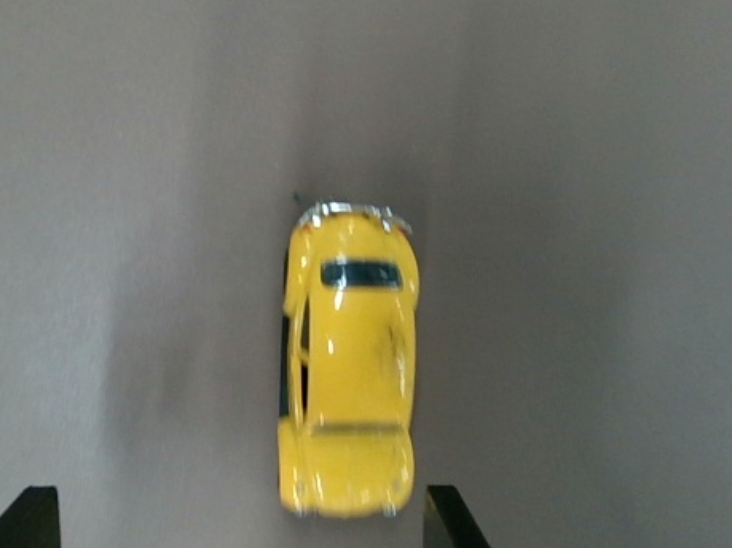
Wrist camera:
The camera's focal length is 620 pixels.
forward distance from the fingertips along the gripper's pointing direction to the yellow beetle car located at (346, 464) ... 37 millimeters
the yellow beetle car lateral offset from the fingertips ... right: 31 millimeters
